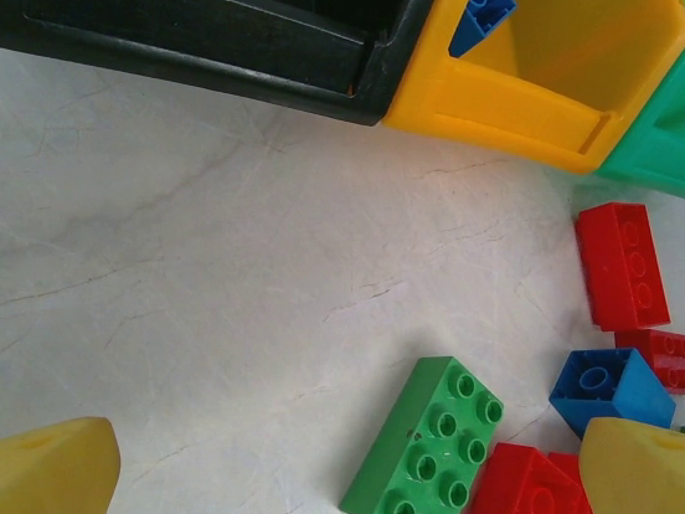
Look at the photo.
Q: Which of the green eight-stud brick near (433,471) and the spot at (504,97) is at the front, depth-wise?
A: the green eight-stud brick near (433,471)
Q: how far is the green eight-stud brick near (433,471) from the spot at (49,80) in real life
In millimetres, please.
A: 171 millimetres
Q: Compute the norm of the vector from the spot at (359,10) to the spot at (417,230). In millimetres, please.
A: 87 millimetres
